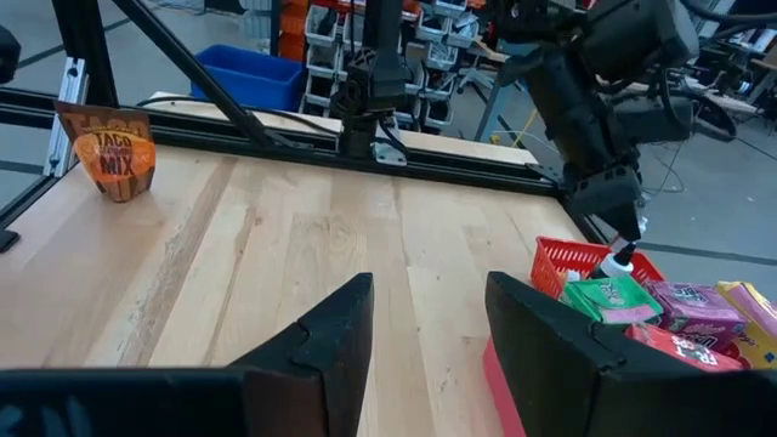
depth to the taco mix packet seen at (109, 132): 410 millimeters
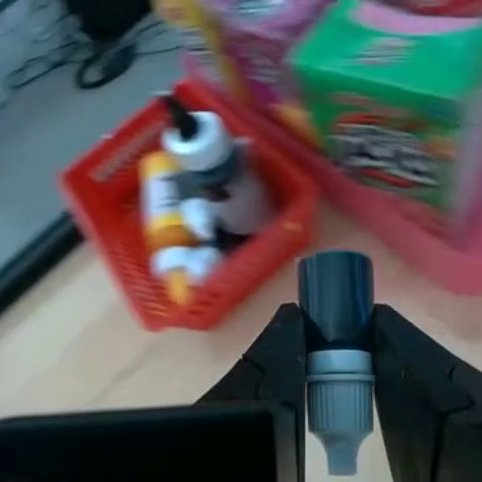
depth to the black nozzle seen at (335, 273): 98 millimeters
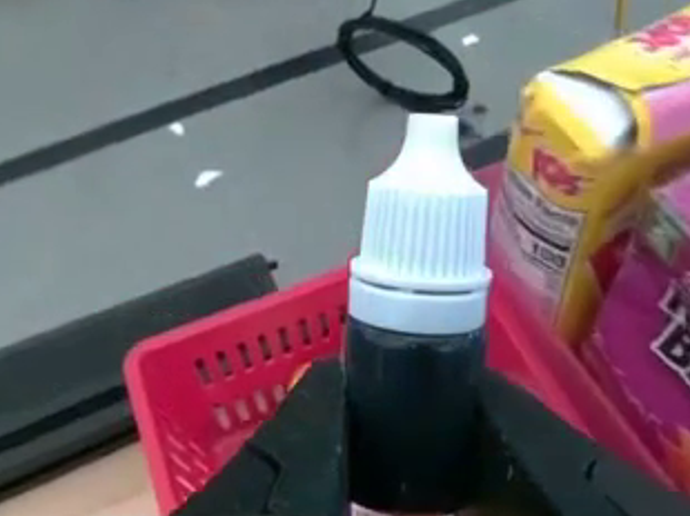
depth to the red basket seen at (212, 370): 229 millimeters
